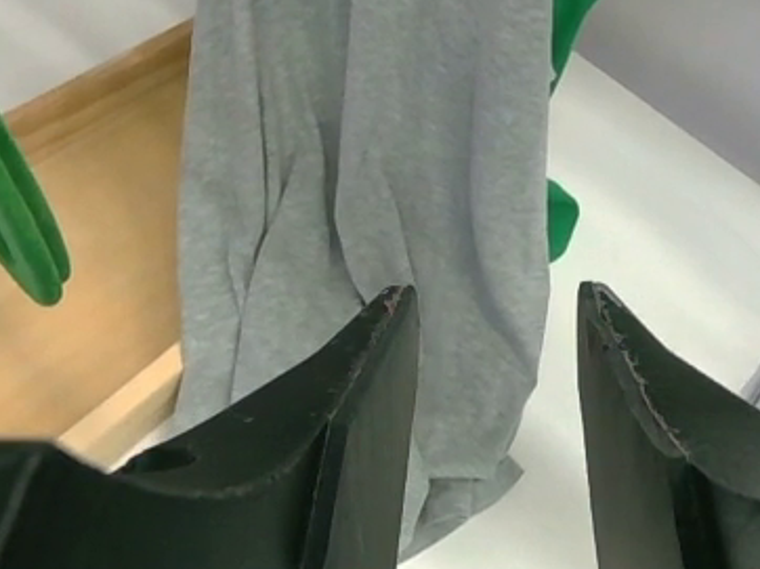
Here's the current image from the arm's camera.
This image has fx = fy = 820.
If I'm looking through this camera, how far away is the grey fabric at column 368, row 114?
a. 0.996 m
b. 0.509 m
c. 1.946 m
b
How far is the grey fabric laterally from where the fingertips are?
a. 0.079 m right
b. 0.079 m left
b
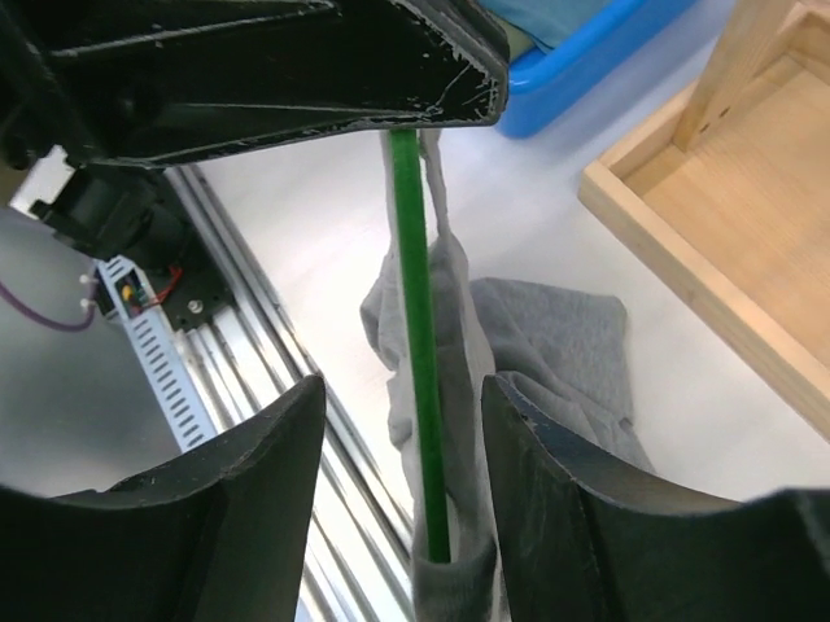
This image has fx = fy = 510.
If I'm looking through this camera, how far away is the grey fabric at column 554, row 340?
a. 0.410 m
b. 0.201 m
a
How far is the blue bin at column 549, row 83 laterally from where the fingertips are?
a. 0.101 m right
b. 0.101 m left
a
